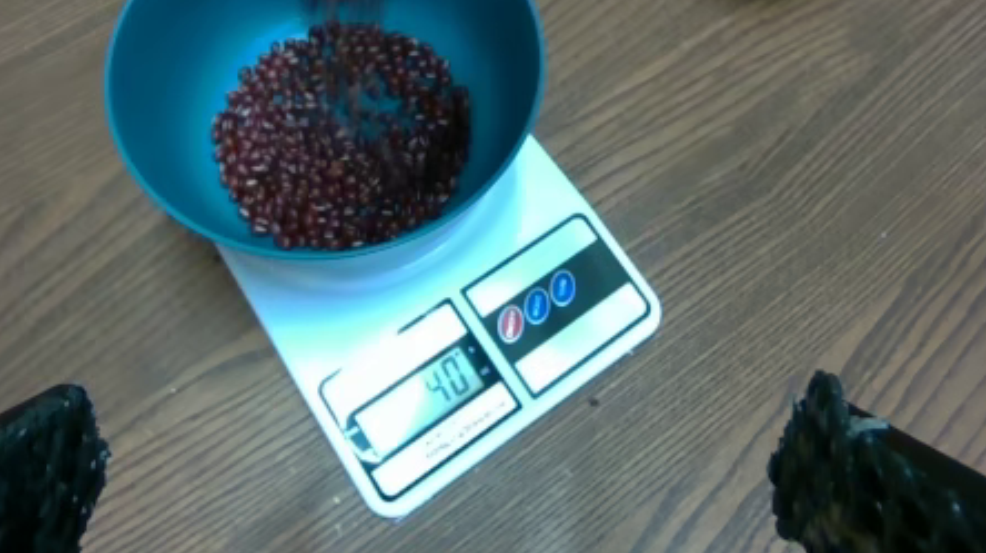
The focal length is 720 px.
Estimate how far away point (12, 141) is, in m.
0.373
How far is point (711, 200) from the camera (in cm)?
36.1
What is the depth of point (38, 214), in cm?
35.5
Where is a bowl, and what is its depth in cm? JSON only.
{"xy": [216, 3], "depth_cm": 32.1}
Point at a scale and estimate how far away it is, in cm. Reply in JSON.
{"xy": [443, 334], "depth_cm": 31.2}
